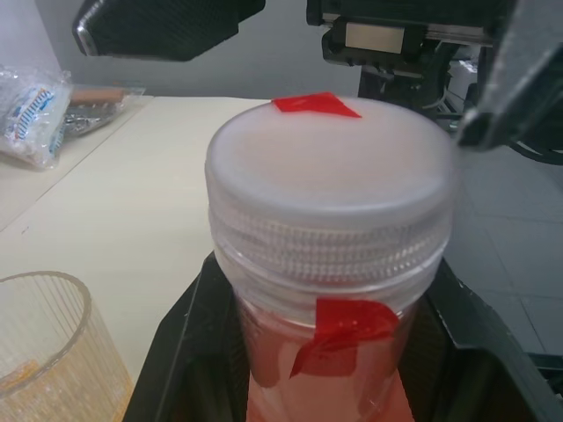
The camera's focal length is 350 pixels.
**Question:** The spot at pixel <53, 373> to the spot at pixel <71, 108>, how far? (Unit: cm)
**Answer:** 51.7 centimeters.

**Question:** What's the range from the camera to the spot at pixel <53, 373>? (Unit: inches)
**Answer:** 5.2 inches.

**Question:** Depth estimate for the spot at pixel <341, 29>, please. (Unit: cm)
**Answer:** 11.0 centimeters.

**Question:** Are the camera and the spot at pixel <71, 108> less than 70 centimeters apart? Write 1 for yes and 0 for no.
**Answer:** 1

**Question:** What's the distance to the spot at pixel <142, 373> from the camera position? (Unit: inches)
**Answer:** 2.2 inches.

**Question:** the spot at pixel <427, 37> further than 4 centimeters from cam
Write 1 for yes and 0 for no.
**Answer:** 1

